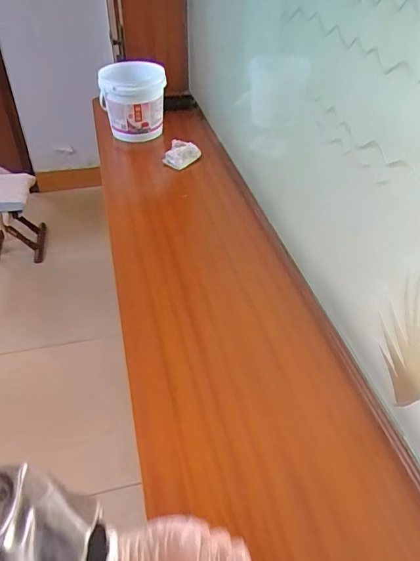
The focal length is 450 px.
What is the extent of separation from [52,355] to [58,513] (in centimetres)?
139.1

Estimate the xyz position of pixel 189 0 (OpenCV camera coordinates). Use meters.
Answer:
(-0.064, -0.895, 1.427)

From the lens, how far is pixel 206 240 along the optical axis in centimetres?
81.6

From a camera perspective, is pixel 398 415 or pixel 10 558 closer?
pixel 10 558

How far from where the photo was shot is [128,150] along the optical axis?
1.246m

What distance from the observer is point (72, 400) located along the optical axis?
5.341ft

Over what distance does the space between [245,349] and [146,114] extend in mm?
830

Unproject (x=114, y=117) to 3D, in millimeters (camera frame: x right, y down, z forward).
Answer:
(-263, -448, 1230)

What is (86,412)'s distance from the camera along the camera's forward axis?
5.176ft

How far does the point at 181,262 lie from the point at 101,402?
99.5 centimetres

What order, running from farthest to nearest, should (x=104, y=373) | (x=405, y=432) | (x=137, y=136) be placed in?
(x=104, y=373), (x=137, y=136), (x=405, y=432)

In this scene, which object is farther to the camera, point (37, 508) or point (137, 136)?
point (137, 136)

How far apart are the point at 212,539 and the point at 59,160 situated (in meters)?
2.427

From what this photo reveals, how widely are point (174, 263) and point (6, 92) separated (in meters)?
1.559

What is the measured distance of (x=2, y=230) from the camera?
1.936 metres

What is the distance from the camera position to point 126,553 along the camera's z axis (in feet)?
1.253

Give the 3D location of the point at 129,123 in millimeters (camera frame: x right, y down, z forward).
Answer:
(-214, -418, 1187)

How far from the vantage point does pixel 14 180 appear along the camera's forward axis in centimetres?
195.7

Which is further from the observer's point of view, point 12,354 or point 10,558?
point 12,354

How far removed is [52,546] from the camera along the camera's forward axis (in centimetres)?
34.7

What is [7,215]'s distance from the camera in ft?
6.071

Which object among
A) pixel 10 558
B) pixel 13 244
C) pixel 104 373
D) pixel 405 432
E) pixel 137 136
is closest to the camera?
pixel 10 558

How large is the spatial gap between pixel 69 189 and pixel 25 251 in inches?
22.02
